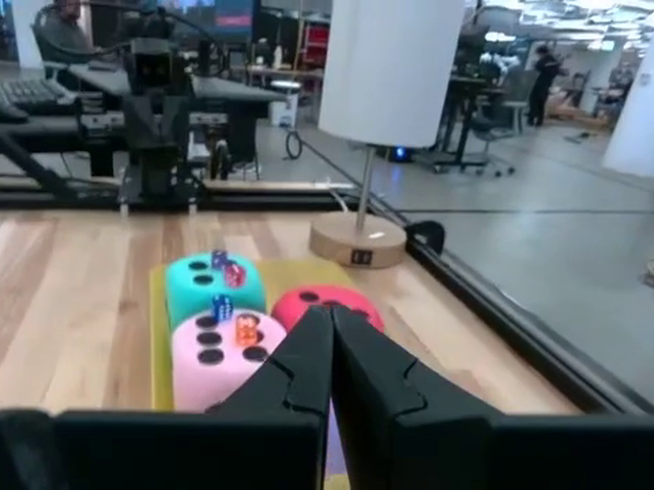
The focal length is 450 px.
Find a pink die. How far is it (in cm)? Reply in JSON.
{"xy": [214, 365], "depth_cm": 27.8}
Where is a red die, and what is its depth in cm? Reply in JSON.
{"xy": [296, 300], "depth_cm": 35.9}
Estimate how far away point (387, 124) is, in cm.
52.3
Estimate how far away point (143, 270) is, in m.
0.548
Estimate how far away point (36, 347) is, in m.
0.396
